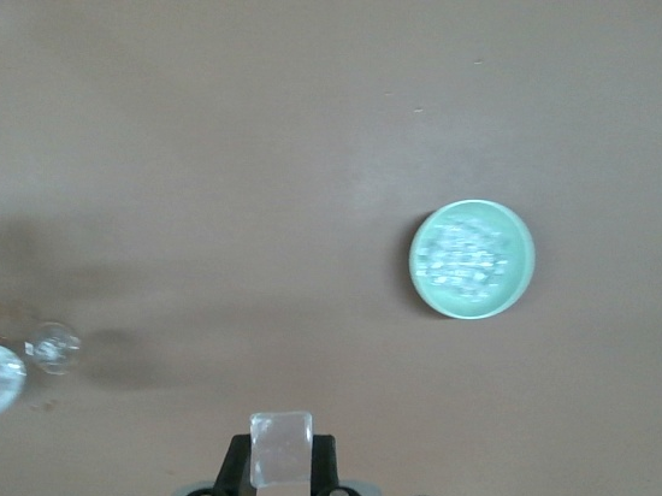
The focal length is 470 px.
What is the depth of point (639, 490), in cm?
60.8
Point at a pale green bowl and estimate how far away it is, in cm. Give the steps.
Location: (498, 219)
Opposite edges: (409, 259), (535, 259)
Size in the image = 535 − 409 = 126 px
Actual size ≈ 14.1 cm
Depth = focal length × actual size / size in the image = 470 × 14.1 / 126 = 52.6 cm
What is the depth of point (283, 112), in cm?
55.8
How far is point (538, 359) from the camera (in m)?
0.589
